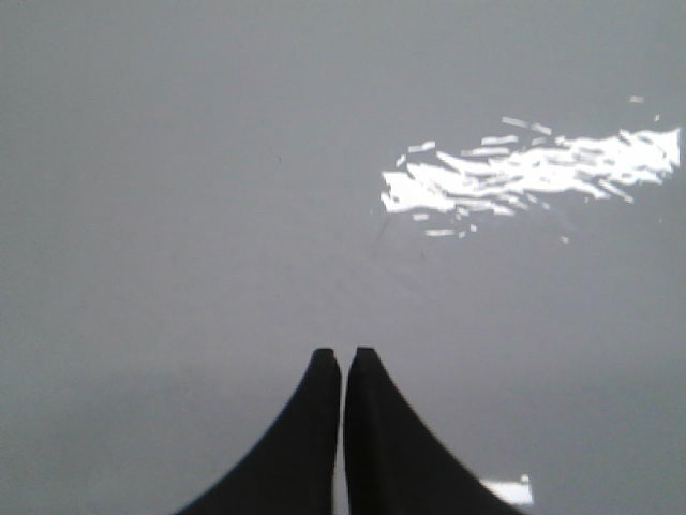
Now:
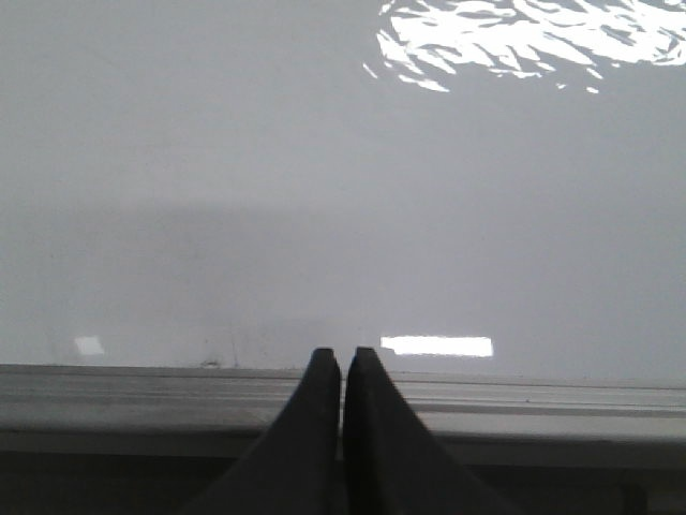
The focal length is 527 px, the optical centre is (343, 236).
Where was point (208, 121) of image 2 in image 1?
[220, 353]
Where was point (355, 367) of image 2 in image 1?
on the gripper
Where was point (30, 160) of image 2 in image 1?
[66, 408]
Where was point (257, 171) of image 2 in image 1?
[265, 392]
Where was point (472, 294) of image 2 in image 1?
hidden
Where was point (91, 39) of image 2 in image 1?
[120, 294]
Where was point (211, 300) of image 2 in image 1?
out of view
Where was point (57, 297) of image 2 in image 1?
out of view
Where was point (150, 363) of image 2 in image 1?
out of view
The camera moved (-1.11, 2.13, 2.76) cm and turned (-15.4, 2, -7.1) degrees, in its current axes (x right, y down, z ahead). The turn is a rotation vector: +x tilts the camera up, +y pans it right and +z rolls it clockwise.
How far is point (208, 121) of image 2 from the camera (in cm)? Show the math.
In image 1: (220, 353)
Lens distortion: small
With the camera's turn undone = (220, 353) rotated by (15.4, -2, 7.1) degrees = (198, 193)
Disparity in y = 193 - 121 = 72 px
Pixels from centre = 193 - 236 = -43 px
Depth = (focal length * move down - pixels from centre * move ahead) / disparity = (527 * 2.13 - (-43) * 2.76) / 72 = (1122.51 - (-118.68)) / 72 = 1241.19 / 72 = 17.2 cm
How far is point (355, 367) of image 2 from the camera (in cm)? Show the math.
In image 1: it moves with the camera, so can't triangulate
Depth by eye ≈ 10.4 cm
